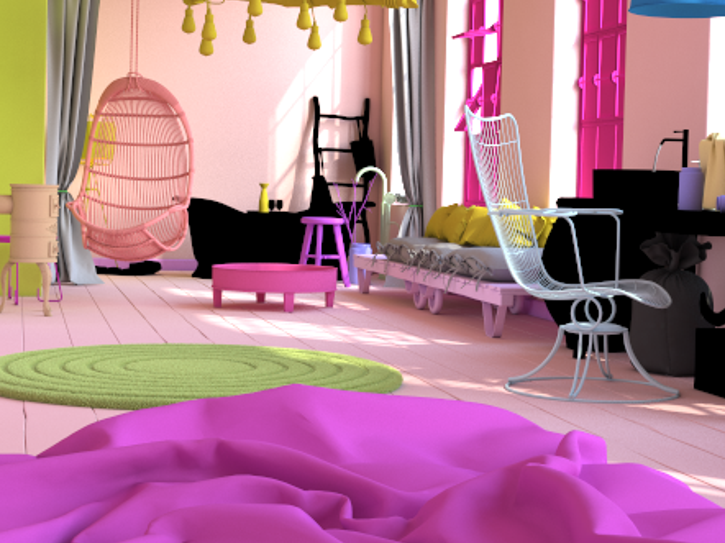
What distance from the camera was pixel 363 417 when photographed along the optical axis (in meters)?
2.72

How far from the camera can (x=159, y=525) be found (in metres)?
1.93

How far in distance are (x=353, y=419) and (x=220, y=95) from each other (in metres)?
11.7

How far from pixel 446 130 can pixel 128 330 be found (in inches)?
186

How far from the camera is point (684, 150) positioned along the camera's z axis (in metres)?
7.22

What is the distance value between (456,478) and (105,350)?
489cm

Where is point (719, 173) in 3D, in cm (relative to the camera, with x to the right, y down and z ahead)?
(161, -44, 651)

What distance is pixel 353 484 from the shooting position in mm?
2211

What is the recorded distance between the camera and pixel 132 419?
2530 mm

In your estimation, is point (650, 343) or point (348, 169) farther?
point (348, 169)

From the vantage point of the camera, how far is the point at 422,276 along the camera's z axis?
1001cm

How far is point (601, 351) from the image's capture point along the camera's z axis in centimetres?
793

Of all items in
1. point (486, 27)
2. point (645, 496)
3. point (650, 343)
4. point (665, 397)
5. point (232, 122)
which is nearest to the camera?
point (645, 496)

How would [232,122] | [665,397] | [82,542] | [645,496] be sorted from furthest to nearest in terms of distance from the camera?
[232,122] > [665,397] > [645,496] > [82,542]

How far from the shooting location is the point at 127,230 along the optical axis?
32.7 feet

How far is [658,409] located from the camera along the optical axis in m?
5.90

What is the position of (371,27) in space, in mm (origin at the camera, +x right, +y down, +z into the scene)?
(92, -2448, 14489)

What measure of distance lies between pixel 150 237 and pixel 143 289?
1.63 metres

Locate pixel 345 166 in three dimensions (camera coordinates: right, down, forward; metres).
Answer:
(-0.17, -1.05, 14.52)

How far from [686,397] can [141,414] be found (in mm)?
4116

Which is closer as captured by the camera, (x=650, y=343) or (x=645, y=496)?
(x=645, y=496)

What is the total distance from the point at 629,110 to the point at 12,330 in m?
3.81

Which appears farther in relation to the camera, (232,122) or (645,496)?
(232,122)
